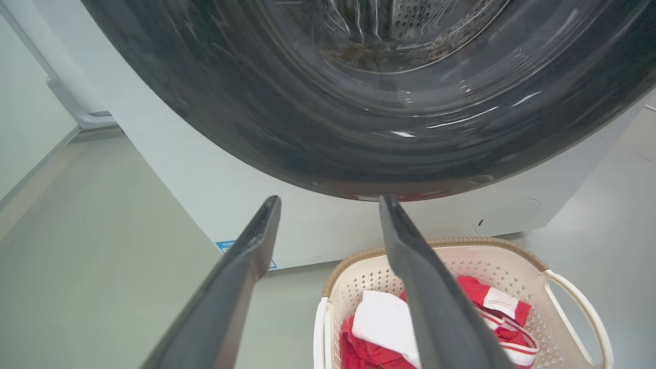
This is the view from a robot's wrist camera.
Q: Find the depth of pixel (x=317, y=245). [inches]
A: Looks like 17.5 in.
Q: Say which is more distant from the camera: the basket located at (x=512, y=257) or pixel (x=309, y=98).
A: The basket located at (x=512, y=257).
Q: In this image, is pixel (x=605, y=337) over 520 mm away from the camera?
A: No.
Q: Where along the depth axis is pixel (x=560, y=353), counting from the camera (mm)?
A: About 290 mm from the camera.
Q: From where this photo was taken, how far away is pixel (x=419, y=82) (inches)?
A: Somewhere near 10.3 in.
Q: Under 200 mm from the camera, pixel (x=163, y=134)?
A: No.
